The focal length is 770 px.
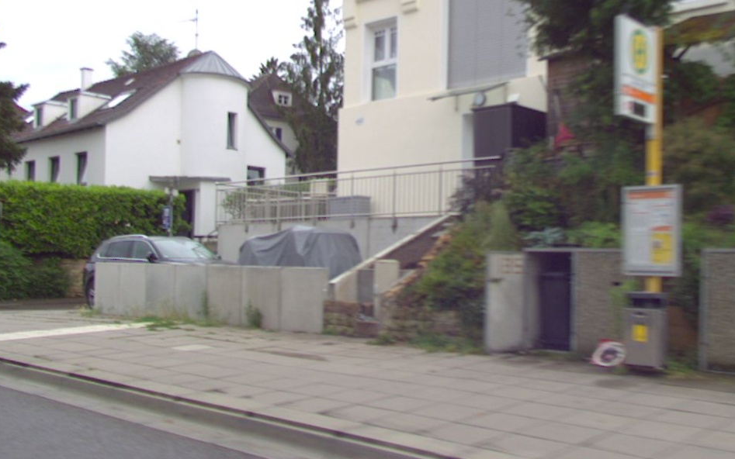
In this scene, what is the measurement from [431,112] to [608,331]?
9217mm

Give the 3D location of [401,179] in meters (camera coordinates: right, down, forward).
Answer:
(0.78, -1.08, 17.30)

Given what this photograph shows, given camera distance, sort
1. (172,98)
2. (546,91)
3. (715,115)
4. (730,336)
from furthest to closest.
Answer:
(172,98) > (546,91) > (715,115) > (730,336)

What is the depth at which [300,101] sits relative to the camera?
49.0 m

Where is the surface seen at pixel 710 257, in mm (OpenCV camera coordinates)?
(3791, 308, 8417)

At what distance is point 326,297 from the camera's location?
38.1 ft

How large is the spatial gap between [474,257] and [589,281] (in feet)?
7.80

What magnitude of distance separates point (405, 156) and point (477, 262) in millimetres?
6984

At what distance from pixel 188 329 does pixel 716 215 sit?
8.55m

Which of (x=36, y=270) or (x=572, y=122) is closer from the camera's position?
(x=572, y=122)

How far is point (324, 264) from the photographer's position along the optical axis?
13.3m

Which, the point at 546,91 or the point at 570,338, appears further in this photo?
the point at 546,91

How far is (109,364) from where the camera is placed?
9.25 m

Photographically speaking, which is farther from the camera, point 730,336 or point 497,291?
point 497,291

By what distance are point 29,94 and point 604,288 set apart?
28.0 metres

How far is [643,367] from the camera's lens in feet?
24.1

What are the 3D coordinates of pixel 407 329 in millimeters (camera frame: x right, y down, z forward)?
(540, 1307, 10375)

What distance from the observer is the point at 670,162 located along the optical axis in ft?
31.6

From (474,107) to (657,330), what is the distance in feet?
30.6

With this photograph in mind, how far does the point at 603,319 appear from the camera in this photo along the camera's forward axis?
8394 millimetres

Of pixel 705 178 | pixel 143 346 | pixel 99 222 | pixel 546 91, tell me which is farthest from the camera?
pixel 99 222

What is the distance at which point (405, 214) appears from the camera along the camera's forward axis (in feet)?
56.3

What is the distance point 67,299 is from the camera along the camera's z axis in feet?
83.3
